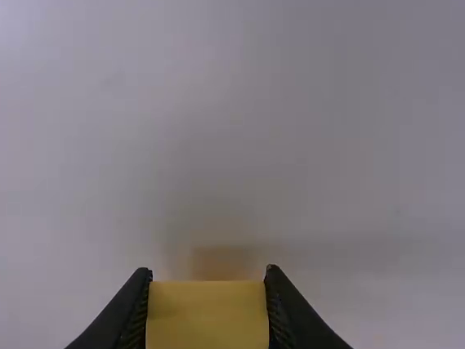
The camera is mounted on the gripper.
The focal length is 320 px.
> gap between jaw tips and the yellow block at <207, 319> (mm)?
12 millimeters
